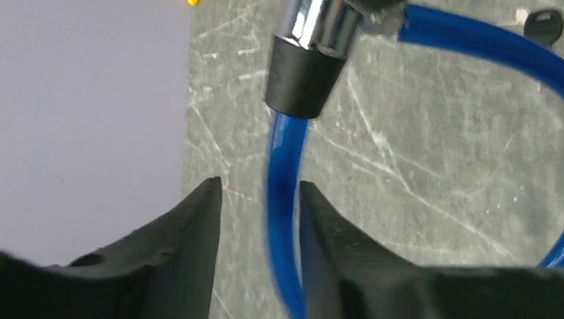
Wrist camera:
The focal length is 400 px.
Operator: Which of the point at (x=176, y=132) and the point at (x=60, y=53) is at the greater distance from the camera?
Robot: The point at (x=176, y=132).
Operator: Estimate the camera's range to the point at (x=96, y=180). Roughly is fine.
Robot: About 0.69 metres.
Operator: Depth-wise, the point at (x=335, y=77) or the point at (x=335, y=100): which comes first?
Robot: The point at (x=335, y=77).
